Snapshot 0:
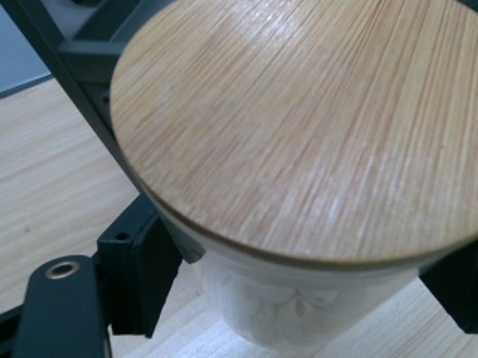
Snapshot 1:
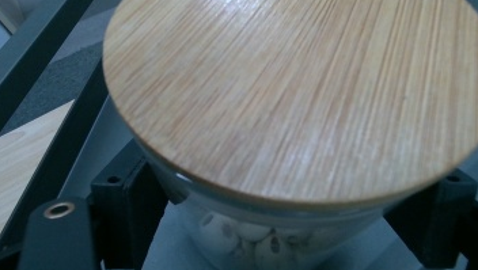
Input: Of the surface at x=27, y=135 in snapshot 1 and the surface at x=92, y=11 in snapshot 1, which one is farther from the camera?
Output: surface at x=92, y=11 in snapshot 1
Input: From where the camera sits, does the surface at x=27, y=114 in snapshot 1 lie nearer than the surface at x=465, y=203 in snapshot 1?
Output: No.
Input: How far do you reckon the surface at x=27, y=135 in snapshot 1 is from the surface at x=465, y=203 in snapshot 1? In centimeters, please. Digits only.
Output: 35.6
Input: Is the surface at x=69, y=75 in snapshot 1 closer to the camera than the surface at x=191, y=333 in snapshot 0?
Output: No.
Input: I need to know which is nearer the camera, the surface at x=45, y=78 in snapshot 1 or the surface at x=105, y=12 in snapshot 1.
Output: surface at x=45, y=78 in snapshot 1
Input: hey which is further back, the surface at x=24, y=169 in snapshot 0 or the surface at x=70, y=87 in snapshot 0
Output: surface at x=24, y=169 in snapshot 0
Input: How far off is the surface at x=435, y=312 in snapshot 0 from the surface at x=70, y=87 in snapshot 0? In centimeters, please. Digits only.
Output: 23.9
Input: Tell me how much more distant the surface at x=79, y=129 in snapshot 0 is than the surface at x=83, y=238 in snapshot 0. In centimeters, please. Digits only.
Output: 7.3
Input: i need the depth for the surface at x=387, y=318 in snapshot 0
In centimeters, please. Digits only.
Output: 18.6
